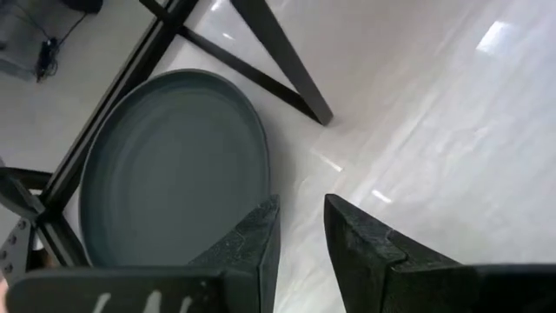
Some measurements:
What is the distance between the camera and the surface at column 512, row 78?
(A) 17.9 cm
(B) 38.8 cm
(A) 17.9 cm
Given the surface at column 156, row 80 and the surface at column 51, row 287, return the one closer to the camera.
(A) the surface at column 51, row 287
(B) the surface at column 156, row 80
(A) the surface at column 51, row 287
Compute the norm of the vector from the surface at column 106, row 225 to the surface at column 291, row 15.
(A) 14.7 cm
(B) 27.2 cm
(B) 27.2 cm
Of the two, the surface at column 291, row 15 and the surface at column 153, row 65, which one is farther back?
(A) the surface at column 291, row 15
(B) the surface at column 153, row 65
(B) the surface at column 153, row 65
